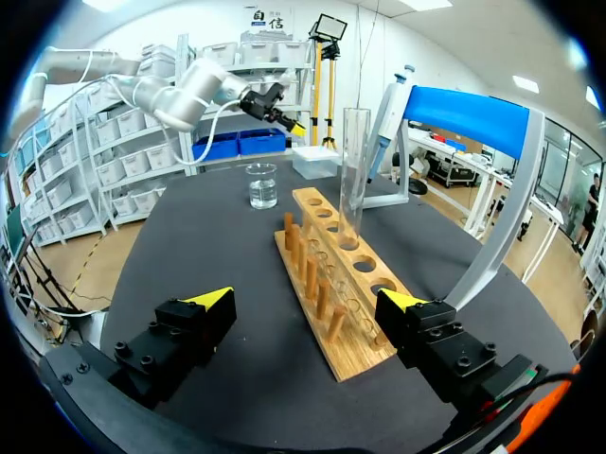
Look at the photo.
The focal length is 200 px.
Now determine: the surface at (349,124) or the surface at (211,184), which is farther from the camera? The surface at (211,184)
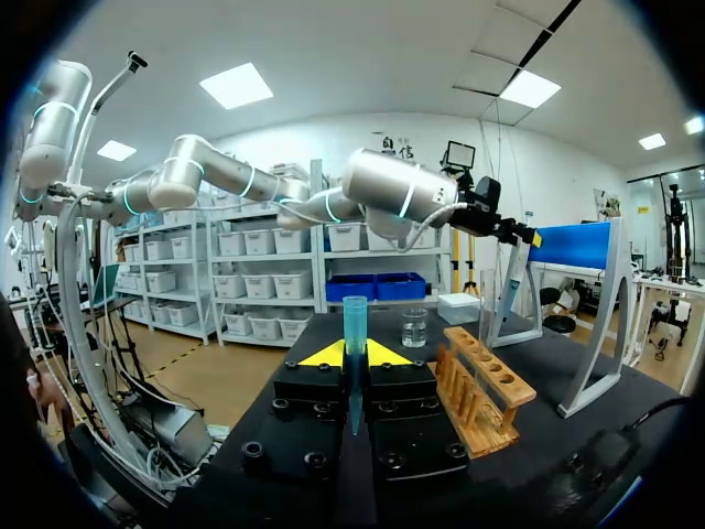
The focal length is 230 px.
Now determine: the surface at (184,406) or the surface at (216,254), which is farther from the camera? The surface at (216,254)
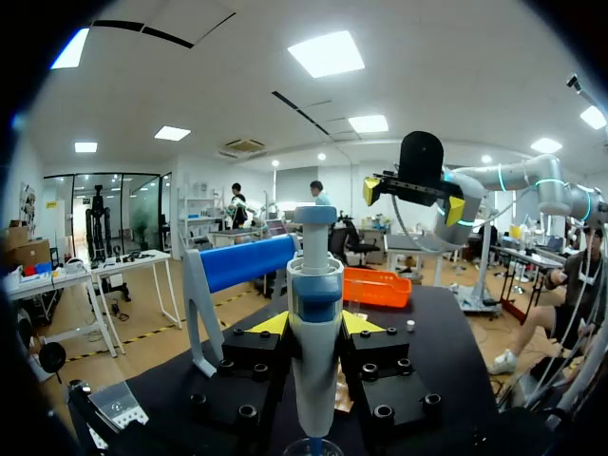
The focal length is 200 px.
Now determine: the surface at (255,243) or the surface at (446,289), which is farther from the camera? The surface at (446,289)
